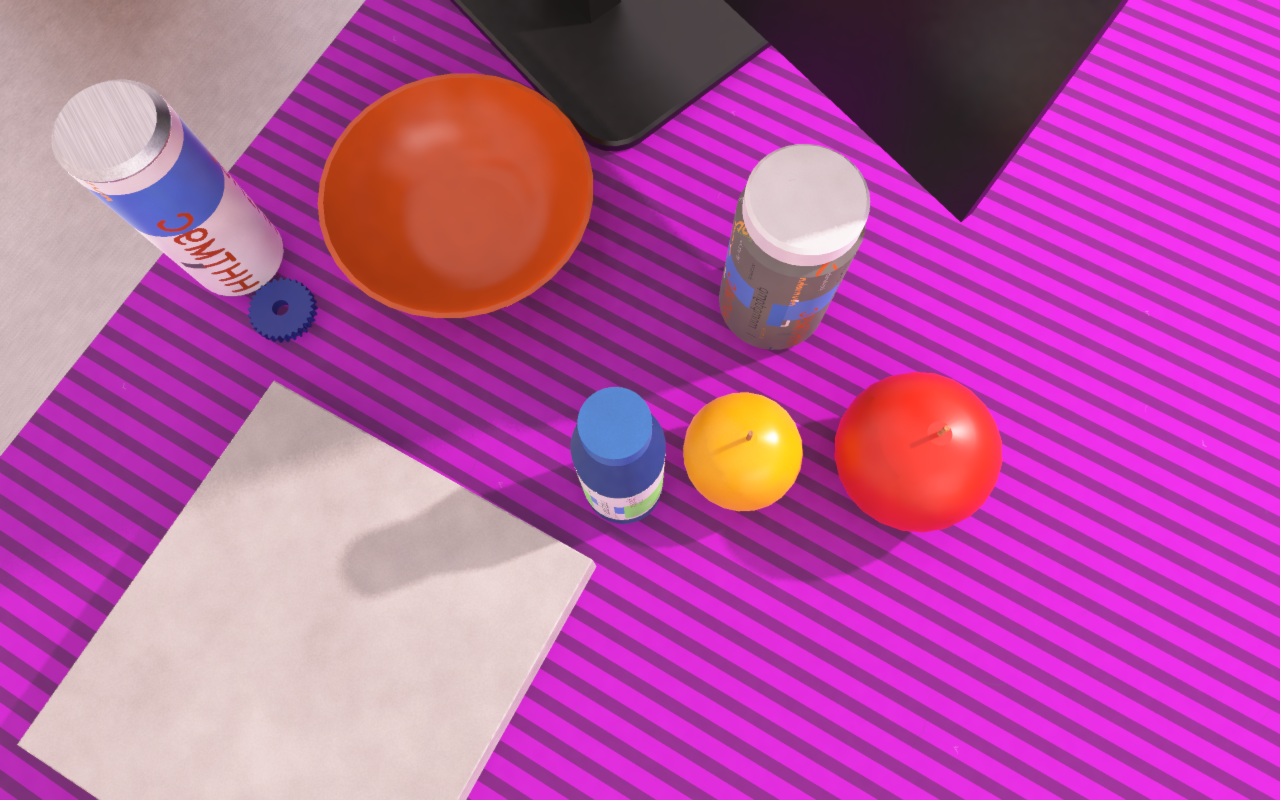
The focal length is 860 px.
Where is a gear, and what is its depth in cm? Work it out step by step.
Position in the image: (287, 321)
Endpoints: (259, 333), (305, 287)
Size in pixels = sqrt((305 - 259)^2 + (333 - 287)^2) = 65 px
Actual size ≈ 3.7 cm
Distance from the camera = focal length * actual size / size in pixels = 860 * 3.7 / 65 = 49.0 cm
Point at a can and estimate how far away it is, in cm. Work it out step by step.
Position in the image: (166, 185)
Endpoints: (72, 98), (277, 270)
Size in pixels = sqrt((277 - 72)^2 + (270 - 98)^2) = 268 px
Actual size ≈ 13.4 cm
Distance from the camera = focal length * actual size / size in pixels = 860 * 13.4 / 268 = 43.0 cm
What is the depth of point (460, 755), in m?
0.400
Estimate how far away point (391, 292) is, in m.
0.475
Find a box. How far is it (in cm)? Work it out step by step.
Position in the image: (313, 630)
Endpoints: (144, 566), (487, 759)
Size in pixels = sqrt((487 - 144)^2 + (759 - 566)^2) = 394 px
Actual size ≈ 19.5 cm
Distance from the camera = focal length * actual size / size in pixels = 860 * 19.5 / 394 = 42.6 cm
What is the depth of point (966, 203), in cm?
40.7
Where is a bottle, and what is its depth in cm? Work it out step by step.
Position in the image: (619, 455)
Endpoints: (571, 455), (664, 455)
Size in pixels = 664 - 571 = 93 px
Actual size ≈ 4.0 cm
Distance from the camera = focal length * actual size / size in pixels = 860 * 4.0 / 93 = 37.0 cm
